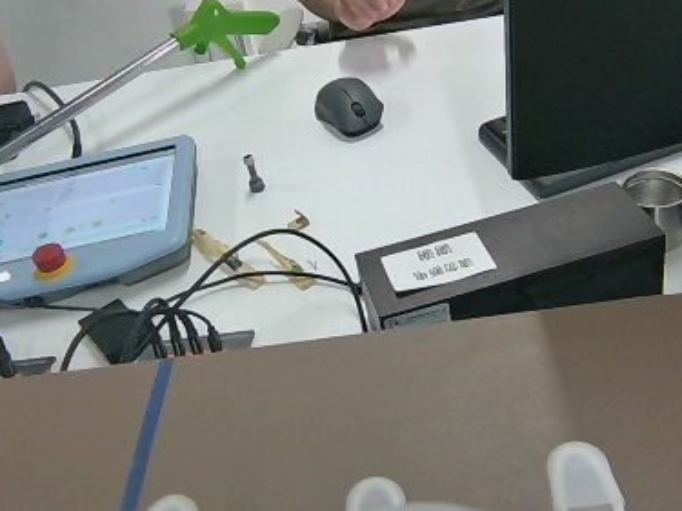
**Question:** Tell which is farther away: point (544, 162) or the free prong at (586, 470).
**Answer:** Farther: point (544, 162)

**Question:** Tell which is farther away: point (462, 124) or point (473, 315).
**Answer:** Farther: point (462, 124)

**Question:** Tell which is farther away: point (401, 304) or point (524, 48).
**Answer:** Farther: point (401, 304)

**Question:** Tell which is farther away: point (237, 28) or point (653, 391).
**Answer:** Farther: point (237, 28)

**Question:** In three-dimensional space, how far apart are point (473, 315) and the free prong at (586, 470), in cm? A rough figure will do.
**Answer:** 37 centimeters or so.

